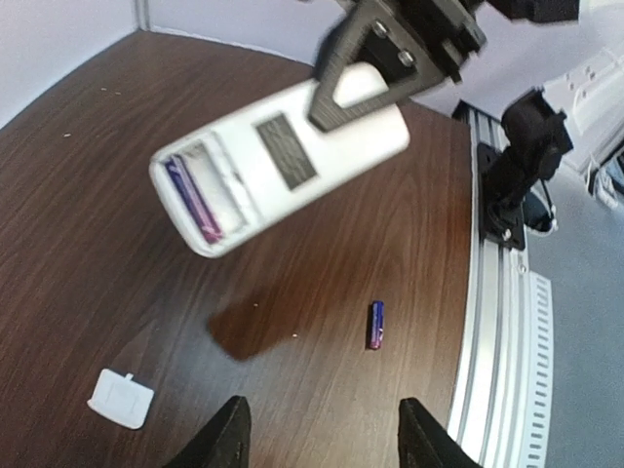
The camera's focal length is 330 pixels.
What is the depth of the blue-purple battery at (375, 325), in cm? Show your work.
Physical span ≈ 4.4 cm
Endpoints: (375, 349), (377, 300)
Span in the image = √((377 - 375)² + (349 - 300)²) = 49 px
Distance from the camera = focal length · physical span / span in the image = 330 · 4.4 / 49 = 29.6 cm
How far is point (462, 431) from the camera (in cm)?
24.2
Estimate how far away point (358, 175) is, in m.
0.380
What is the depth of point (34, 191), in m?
0.285
